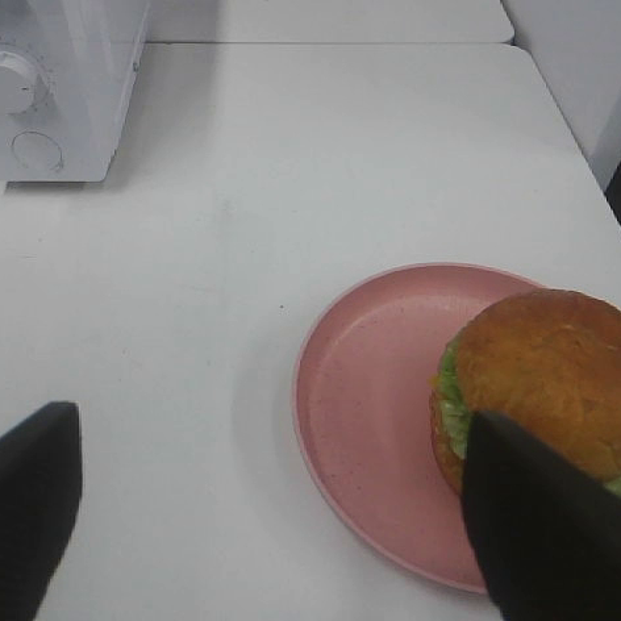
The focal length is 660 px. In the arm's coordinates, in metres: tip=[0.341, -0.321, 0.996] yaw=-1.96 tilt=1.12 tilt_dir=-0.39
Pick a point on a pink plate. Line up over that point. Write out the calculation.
Pink plate: at (372, 397)
Where the gripper would land: below the image
Error right in the image ≈ 0.063 m
Error up in the image ≈ 0.160 m
Image right, in the arm's axes = (cos(yaw), sin(yaw)) = (cos(-1.96), sin(-1.96)) = (-0.379, -0.925)
Image up, in the arm's axes = (-sin(yaw), cos(yaw)) = (0.925, -0.379)
Move = error right * image right + error up * image up = 0.063 * (-0.379, -0.925) + 0.160 * (0.925, -0.379) = (0.124, -0.119) m
Target = tip + move = (0.341, -0.321) + (0.124, -0.119) = (0.465, -0.440) m
Distance to move = sqrt(0.124^2 + (-0.119)^2) = 0.172 m
Lined up already (within 0.02 m)? 0.172 >= 0.02, so no
